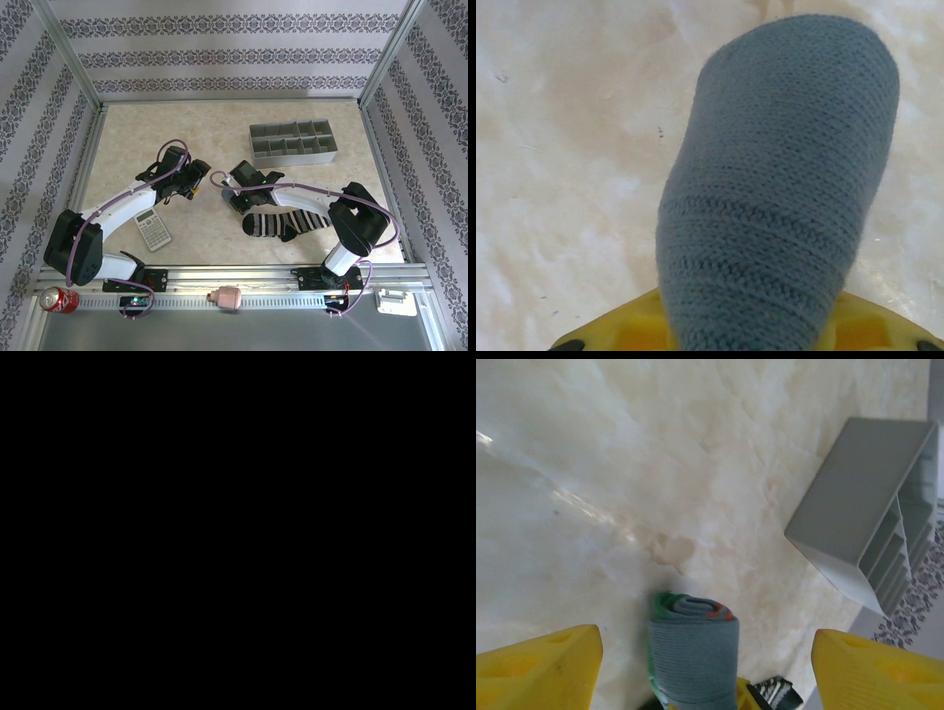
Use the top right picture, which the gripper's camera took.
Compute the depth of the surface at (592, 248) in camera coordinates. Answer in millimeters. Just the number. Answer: 148
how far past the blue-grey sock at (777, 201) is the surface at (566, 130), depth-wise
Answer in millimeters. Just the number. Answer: 89
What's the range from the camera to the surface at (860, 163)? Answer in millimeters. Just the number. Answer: 64
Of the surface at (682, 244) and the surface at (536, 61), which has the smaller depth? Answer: surface at (682, 244)
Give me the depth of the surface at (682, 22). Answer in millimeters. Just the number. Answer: 138
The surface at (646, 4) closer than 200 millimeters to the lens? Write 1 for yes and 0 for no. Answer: 1
